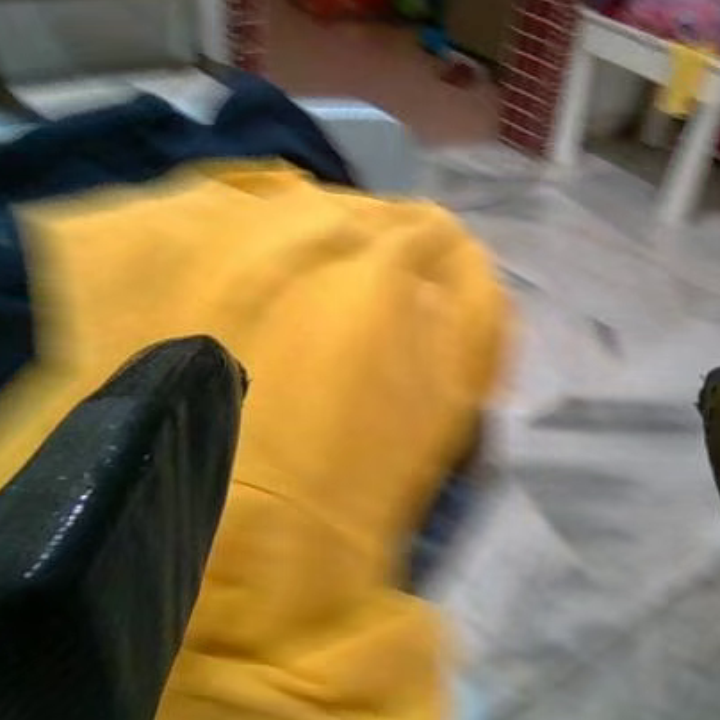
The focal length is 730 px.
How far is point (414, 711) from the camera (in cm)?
22.8
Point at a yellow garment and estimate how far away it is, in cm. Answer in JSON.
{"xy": [359, 305], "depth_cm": 25.5}
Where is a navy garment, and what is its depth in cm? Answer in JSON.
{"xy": [141, 139], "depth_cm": 43.7}
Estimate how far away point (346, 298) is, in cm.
25.6
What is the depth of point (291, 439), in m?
0.22
